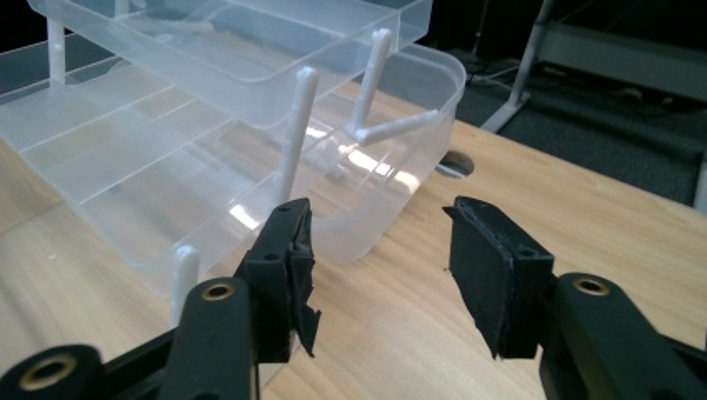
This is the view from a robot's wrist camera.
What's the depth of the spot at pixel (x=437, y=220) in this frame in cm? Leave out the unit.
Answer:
35.9
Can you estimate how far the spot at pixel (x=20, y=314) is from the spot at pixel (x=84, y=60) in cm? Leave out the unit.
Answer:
22.6
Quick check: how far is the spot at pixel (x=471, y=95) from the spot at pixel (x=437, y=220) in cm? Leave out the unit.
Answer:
157.1
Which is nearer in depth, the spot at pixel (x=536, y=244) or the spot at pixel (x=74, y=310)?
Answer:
spot at pixel (x=536, y=244)
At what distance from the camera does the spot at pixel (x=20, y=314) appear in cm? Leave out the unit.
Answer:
29.2
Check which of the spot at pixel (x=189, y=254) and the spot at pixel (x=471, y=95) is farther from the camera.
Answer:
spot at pixel (x=471, y=95)
